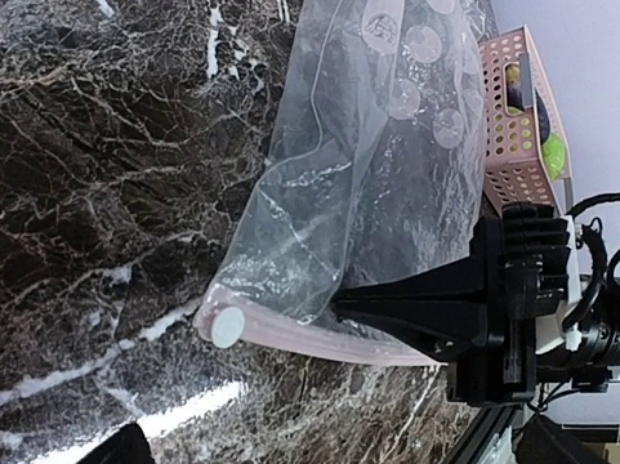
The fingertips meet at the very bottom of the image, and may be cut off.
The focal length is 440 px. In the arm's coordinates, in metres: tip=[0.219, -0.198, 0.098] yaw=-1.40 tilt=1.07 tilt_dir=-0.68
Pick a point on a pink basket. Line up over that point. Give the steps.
Pink basket: pixel (516, 169)
Where the gripper would land: (141, 395)
Gap right in the image: about 0.361 m
Gap up in the image: about 0.162 m
Image right, in the arm's axes = (cos(yaw), sin(yaw)) = (cos(-1.40), sin(-1.40)) = (0.170, -0.985)
Image up, in the arm's axes = (-sin(yaw), cos(yaw)) = (0.985, 0.170)
Move = gap right * image right + gap up * image up = 0.361 * (0.170, -0.985) + 0.162 * (0.985, 0.170) = (0.221, -0.328) m
New position = tip + move = (0.219, -0.198) + (0.221, -0.328) = (0.440, -0.526) m
Length of the move = sqrt(0.221^2 + (-0.328)^2) = 0.396 m
Lined up already (within 0.02 m)? 0.396 >= 0.02, so no
